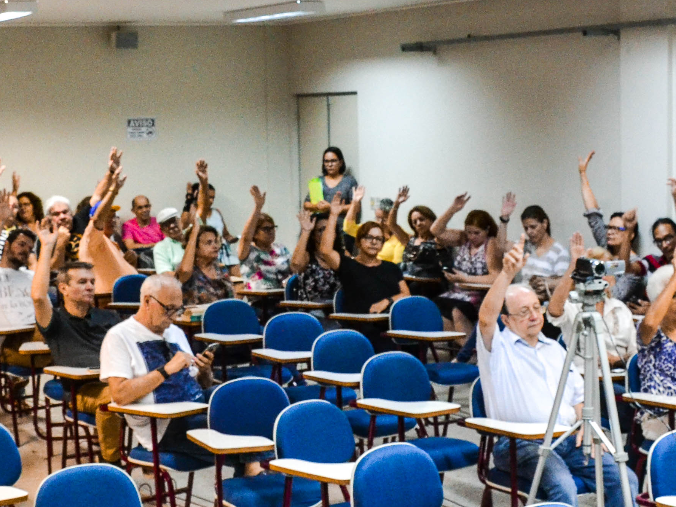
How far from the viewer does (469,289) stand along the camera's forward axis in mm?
9225

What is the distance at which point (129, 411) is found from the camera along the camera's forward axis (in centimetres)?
552

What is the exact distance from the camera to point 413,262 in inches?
386

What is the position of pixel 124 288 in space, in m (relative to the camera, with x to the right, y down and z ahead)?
(-1.37, 0.22, 8.46)

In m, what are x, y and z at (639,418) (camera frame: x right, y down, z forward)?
(1.36, 0.75, 6.20)

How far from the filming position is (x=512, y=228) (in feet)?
34.9

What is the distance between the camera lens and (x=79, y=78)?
12229 mm

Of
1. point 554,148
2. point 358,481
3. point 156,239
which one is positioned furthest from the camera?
point 156,239

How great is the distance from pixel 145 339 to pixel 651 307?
7.67 ft

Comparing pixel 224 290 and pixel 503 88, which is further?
pixel 503 88

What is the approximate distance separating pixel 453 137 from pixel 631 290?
278 cm

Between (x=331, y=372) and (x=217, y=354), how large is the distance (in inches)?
57.3

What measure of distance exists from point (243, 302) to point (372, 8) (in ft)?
13.2

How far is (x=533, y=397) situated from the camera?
552 centimetres

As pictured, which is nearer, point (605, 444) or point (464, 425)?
point (605, 444)

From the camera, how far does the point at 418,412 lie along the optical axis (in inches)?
224

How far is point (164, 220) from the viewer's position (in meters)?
10.4

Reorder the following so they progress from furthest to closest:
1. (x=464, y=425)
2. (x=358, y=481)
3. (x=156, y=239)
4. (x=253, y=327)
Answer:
(x=156, y=239)
(x=253, y=327)
(x=464, y=425)
(x=358, y=481)

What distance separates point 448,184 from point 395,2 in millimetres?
1537

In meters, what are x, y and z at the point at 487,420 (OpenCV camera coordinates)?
(0.59, 0.67, 5.40)

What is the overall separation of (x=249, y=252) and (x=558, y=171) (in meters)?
2.36

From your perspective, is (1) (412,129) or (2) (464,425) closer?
(2) (464,425)

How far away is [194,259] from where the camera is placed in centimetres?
868
